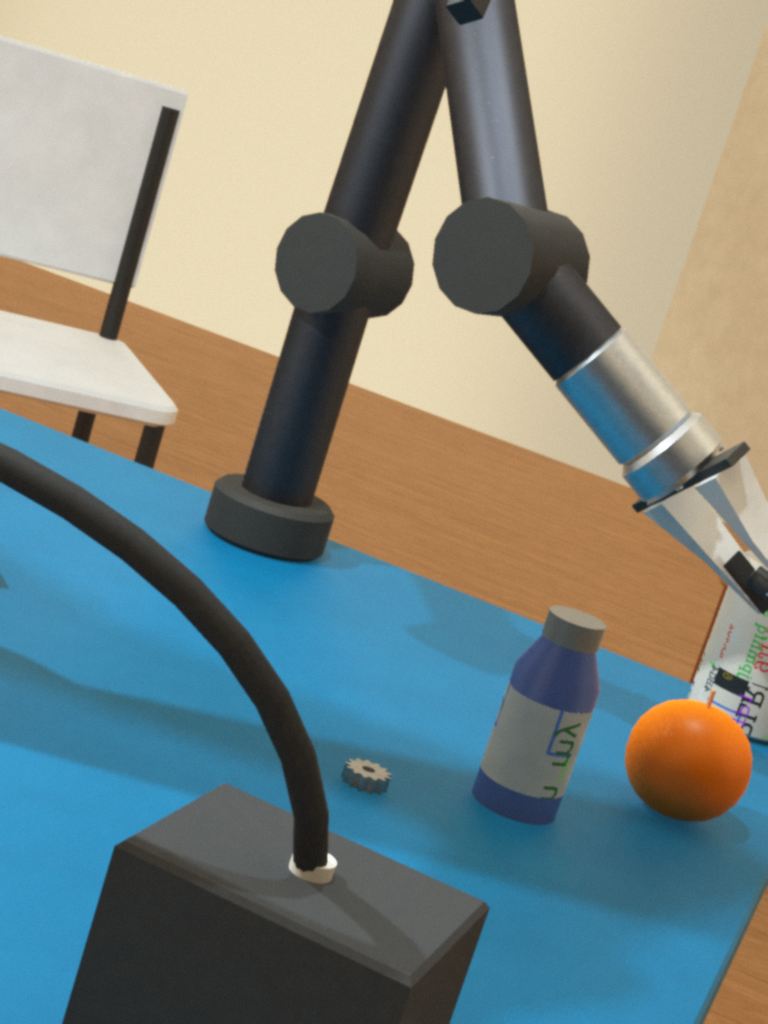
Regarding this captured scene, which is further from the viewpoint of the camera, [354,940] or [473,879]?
[473,879]

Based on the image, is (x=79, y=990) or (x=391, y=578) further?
(x=391, y=578)

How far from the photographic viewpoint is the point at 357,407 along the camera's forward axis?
5.55 m

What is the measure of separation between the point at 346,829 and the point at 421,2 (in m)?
0.58

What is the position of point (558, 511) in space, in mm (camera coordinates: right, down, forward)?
(461, -1, 4996)

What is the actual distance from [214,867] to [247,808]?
0.05 metres

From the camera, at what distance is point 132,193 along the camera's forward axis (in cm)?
283.9

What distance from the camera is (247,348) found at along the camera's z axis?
5.94 metres

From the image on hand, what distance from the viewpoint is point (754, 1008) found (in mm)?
2406

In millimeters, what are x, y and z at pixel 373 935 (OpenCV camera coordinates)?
(-3, 123, 549)

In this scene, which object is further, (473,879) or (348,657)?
(348,657)

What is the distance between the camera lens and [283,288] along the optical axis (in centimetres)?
125.9

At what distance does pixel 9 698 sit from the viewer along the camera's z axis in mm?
909

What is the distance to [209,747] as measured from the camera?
92.7 cm

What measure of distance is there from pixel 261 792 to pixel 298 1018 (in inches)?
13.84

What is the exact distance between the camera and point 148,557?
0.54 m

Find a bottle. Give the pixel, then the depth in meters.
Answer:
(542, 720), 0.944 meters

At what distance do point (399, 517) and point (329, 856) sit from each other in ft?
12.48
